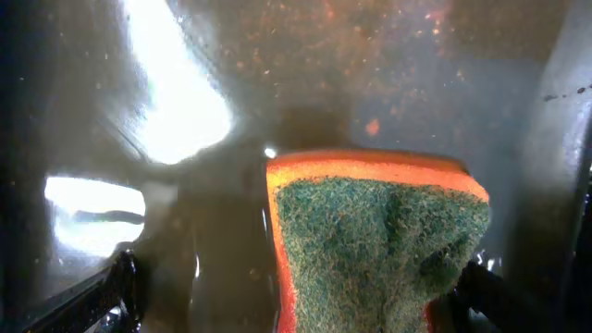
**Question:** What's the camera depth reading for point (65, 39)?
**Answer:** 0.089 meters

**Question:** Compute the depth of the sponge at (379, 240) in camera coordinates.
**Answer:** 0.086 meters

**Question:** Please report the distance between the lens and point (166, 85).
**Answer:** 0.090 meters

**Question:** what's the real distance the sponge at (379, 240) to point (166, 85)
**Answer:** 0.078 meters

